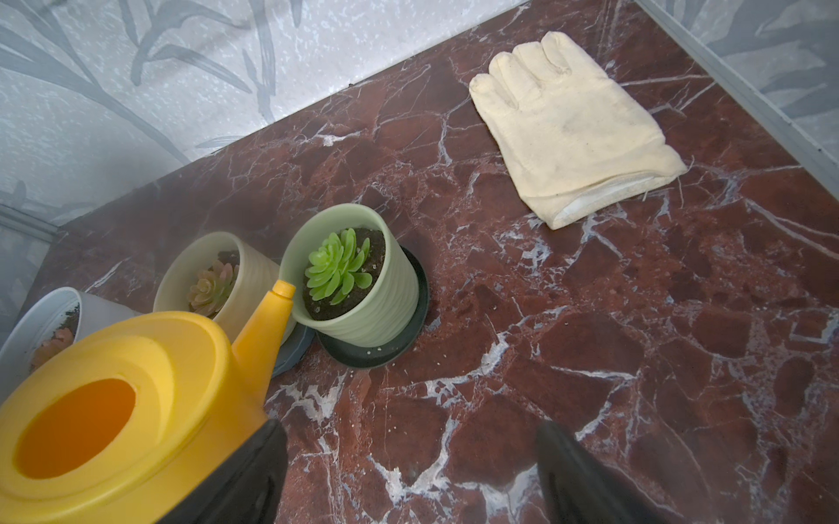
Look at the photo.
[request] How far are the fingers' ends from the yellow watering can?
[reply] 13.1 cm.
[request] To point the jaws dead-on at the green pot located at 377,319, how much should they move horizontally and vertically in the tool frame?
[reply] 2.8 cm left / 5.7 cm down.
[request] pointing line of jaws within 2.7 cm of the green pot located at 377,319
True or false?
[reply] False
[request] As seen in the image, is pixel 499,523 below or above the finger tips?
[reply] Below.
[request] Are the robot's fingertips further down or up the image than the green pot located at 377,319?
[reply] Down.
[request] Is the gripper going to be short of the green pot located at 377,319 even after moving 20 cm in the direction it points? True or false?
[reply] False
